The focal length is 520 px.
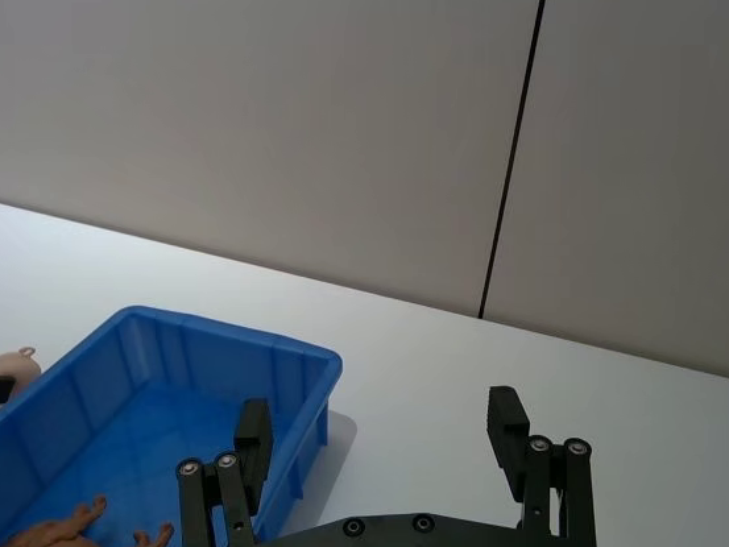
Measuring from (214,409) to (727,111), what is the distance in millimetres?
438

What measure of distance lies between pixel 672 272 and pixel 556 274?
0.09 metres

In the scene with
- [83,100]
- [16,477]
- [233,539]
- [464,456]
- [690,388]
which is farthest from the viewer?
[83,100]

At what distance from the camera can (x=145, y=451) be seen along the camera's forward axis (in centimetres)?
36.0

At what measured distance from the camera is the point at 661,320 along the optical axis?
464mm

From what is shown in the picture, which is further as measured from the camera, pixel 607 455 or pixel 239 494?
pixel 607 455

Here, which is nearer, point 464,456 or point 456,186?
point 464,456

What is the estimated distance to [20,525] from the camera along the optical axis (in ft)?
1.01

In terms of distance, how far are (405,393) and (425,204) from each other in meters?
0.18

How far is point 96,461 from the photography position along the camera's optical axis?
0.35 m

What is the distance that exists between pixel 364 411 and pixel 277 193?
0.25 meters

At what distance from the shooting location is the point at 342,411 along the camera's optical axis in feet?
1.34

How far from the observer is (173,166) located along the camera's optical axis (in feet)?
1.87

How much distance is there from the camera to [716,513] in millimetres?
346

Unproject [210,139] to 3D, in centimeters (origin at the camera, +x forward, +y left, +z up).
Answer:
(53.9, 16.0, 14.0)

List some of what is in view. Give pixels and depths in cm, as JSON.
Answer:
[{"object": "box", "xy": [195, 364], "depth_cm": 39.6}]

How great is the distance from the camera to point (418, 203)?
0.50 meters

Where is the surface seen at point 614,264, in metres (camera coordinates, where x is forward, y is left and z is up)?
(0.456, -0.221, 0.008)
